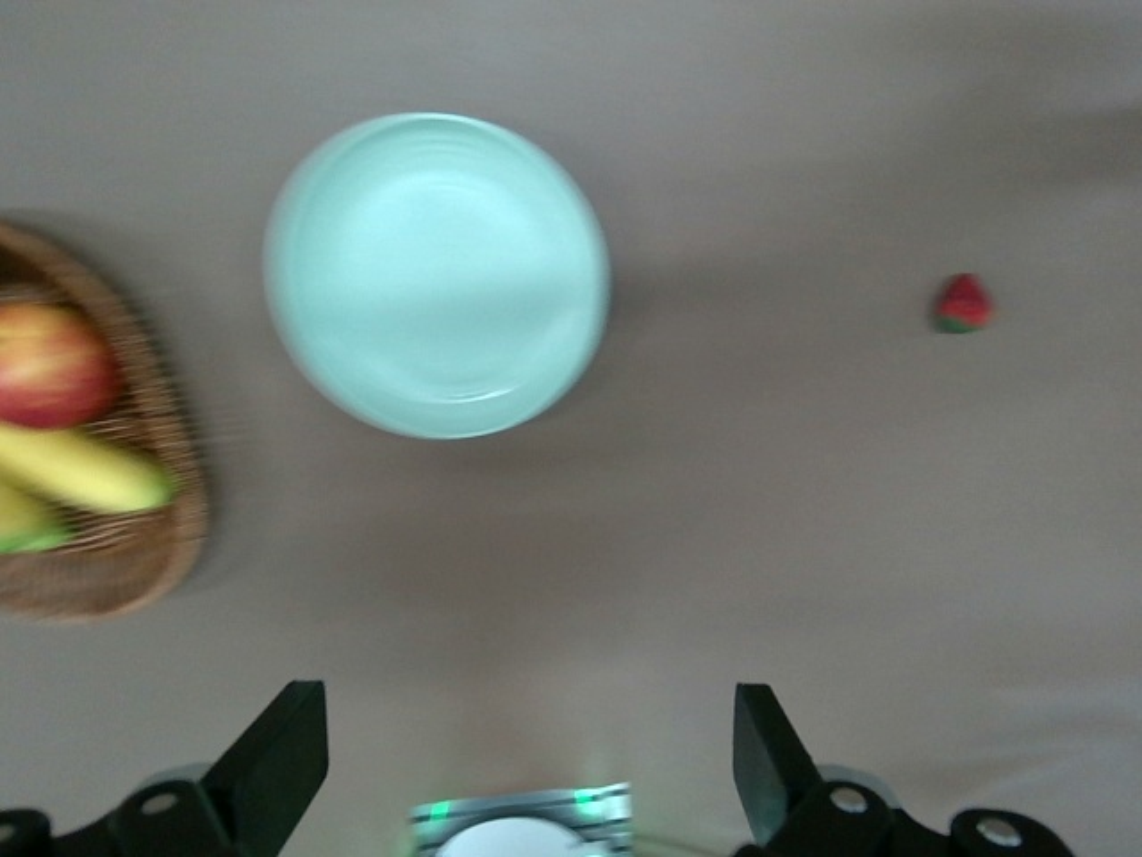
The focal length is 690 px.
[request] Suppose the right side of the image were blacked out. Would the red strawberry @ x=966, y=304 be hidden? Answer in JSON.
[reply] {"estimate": "yes"}
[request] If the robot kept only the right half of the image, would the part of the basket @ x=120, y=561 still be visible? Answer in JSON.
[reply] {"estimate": "no"}
